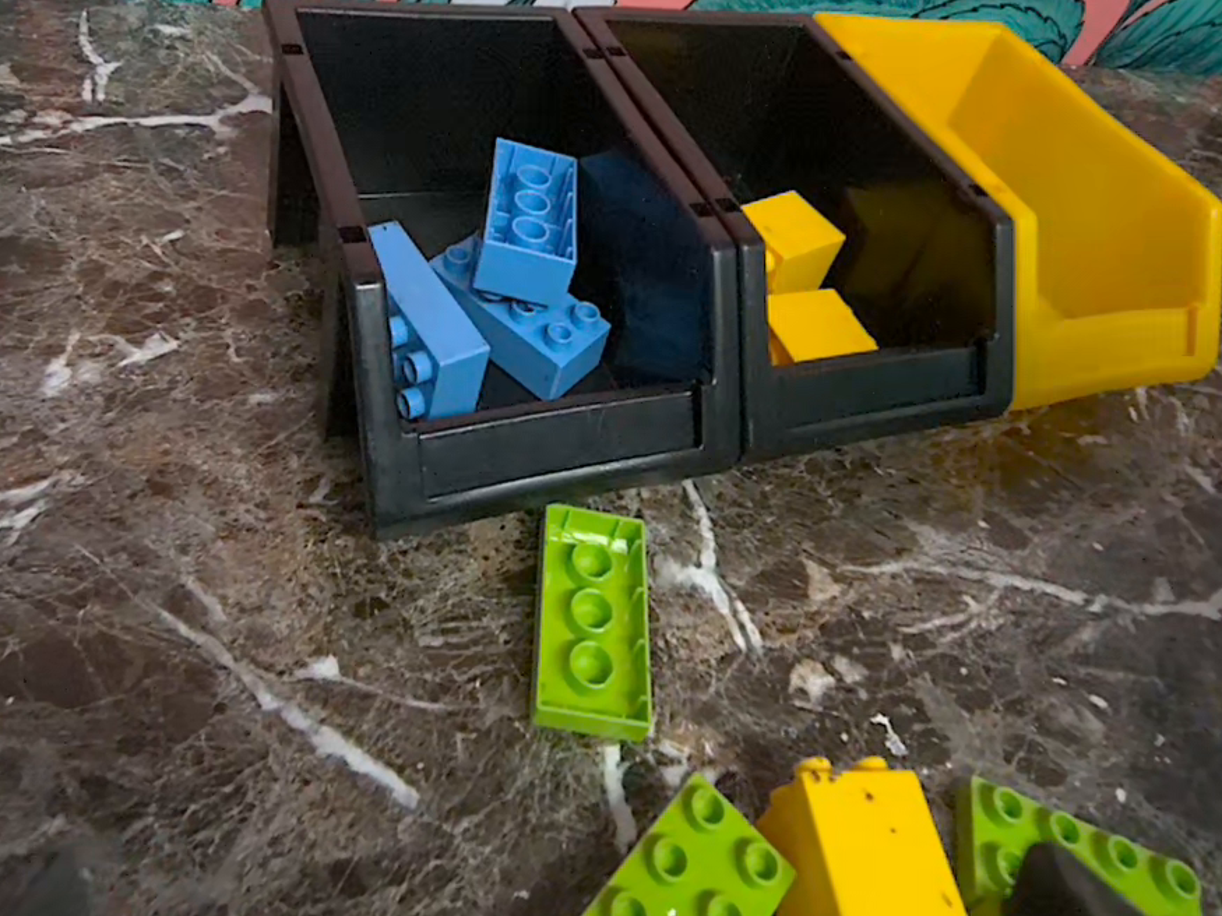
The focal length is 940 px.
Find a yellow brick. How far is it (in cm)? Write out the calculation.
Pixel: (873, 908)
Opposite edges: (789, 892), (944, 855)
Size in the image = √((944 - 789)² + (892 - 855)²) = 159 px
Actual size ≈ 3.7 cm
Depth = focal length × actual size / size in the image = 940 × 3.7 / 159 = 21.9 cm
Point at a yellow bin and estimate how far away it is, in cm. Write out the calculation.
Pixel: (1106, 204)
Opposite edges: (975, 23), (1156, 383)
Size in the image = √((1156 - 975)² + (383 - 23)²) = 403 px
Actual size ≈ 18.6 cm
Depth = focal length × actual size / size in the image = 940 × 18.6 / 403 = 43.4 cm
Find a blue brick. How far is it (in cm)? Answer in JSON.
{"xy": [528, 245], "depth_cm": 32.5}
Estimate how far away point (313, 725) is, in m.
0.245
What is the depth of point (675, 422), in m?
0.292
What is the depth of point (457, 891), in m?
0.226
